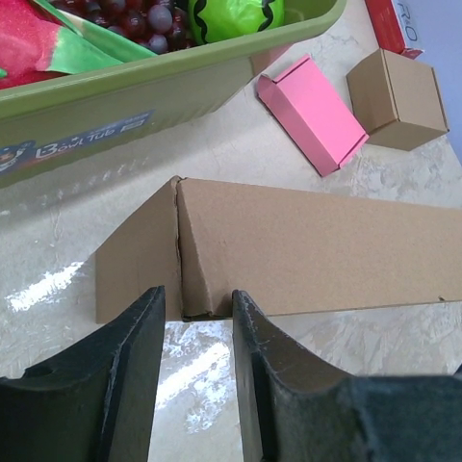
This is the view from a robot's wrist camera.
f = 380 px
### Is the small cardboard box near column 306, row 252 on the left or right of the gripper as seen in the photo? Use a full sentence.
Relative to the gripper, the small cardboard box near column 306, row 252 is on the right.

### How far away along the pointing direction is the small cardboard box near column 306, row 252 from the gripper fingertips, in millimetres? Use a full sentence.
To be level with the small cardboard box near column 306, row 252, the gripper must still advance 30 millimetres.

